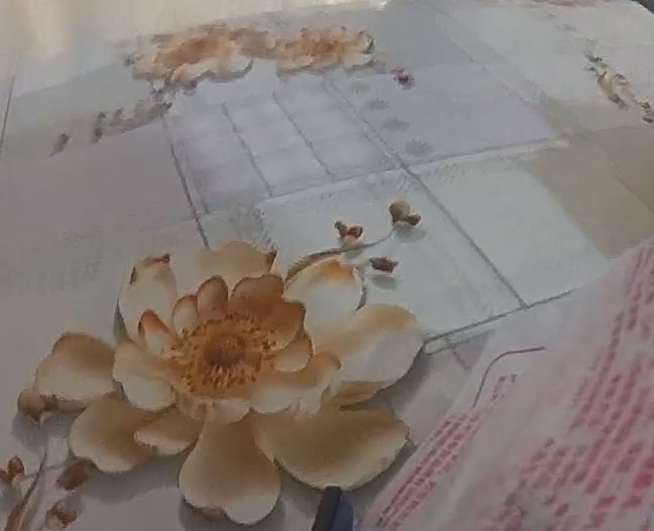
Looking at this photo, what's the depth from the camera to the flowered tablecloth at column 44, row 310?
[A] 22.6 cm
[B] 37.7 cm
[A] 22.6 cm
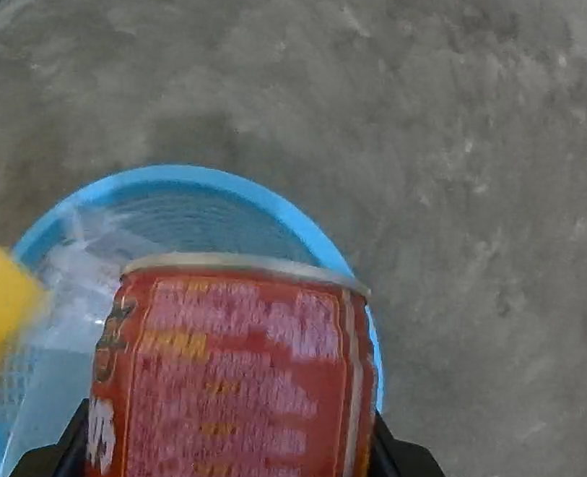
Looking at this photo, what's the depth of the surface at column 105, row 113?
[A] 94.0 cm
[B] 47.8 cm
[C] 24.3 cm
[B] 47.8 cm
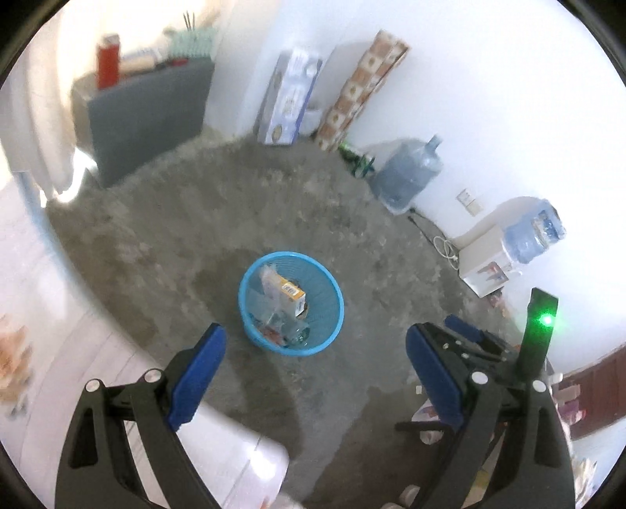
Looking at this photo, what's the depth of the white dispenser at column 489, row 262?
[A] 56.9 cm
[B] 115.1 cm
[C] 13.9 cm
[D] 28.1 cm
[B] 115.1 cm
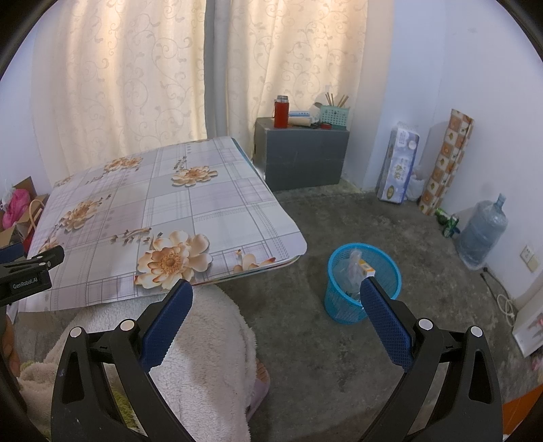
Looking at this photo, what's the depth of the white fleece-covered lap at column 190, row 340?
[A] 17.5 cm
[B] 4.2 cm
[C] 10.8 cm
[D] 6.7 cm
[A] 17.5 cm
